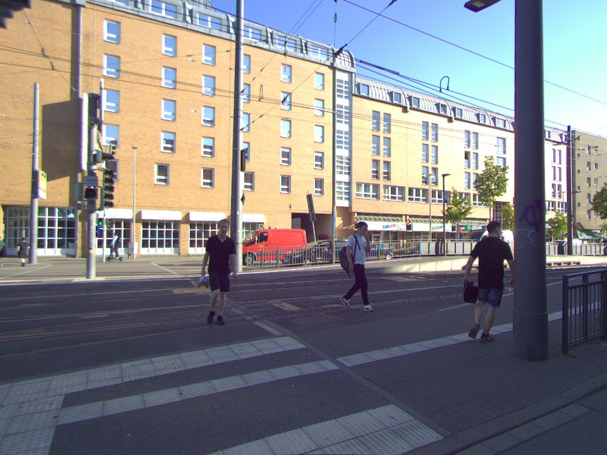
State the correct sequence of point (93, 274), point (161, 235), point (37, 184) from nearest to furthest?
point (93, 274) → point (37, 184) → point (161, 235)

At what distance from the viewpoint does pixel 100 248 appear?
31643 mm

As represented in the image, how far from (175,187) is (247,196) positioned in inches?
255

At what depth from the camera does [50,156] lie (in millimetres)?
30213

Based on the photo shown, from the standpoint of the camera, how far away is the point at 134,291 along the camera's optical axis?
32.9ft

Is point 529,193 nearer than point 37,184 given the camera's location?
Yes

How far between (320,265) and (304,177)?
24.4 metres

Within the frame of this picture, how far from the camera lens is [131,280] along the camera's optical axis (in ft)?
39.4

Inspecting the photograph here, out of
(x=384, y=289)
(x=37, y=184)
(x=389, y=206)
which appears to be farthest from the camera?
(x=389, y=206)

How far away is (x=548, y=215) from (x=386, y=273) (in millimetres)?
46293

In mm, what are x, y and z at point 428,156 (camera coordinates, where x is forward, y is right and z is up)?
(47060, 16040, 8797)

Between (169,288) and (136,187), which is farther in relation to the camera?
(136,187)

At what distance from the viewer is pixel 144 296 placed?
8.88 meters

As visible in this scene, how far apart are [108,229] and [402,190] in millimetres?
31612

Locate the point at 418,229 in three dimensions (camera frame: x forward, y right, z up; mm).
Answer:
(47369, 14896, -273)

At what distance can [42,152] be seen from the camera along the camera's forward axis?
2999 cm

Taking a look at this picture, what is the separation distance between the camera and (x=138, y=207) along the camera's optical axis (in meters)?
32.7

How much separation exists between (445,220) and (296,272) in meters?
38.7

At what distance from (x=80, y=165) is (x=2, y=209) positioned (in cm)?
790

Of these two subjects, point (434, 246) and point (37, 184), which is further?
point (37, 184)

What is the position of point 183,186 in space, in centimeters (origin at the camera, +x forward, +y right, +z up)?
(3428, -1065, 350)

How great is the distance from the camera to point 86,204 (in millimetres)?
31034

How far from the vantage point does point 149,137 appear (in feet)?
109
